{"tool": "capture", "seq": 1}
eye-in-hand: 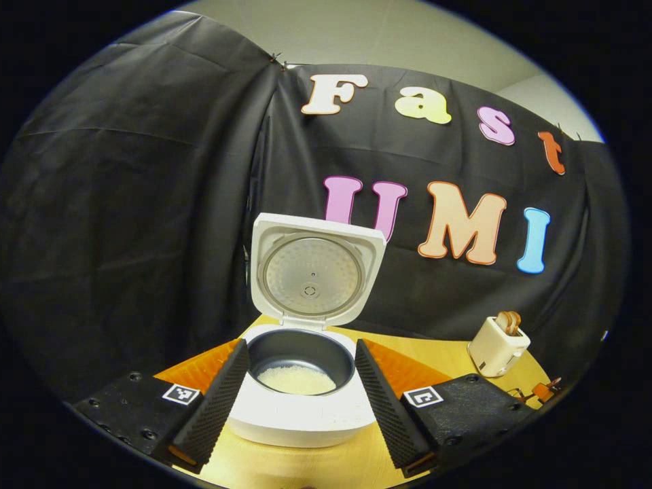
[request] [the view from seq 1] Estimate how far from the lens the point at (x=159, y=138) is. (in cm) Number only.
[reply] 37.9
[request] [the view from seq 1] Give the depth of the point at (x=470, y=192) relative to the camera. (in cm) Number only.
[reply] 63.9
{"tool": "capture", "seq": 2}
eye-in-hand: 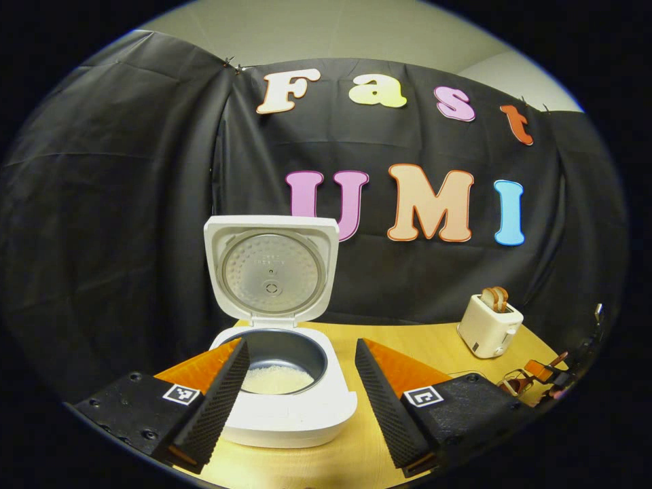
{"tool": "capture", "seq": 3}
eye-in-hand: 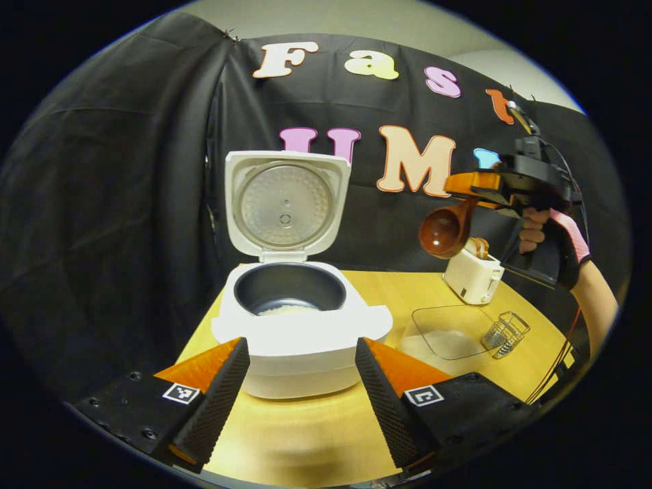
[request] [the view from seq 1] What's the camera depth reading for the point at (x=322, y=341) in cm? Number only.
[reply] 40.7
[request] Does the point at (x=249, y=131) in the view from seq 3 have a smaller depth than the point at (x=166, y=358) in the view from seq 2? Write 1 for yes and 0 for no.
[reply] 0
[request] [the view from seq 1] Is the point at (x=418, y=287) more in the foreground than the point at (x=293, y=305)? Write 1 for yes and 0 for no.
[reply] 0
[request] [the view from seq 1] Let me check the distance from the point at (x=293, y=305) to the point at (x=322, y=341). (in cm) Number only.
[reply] 10.7
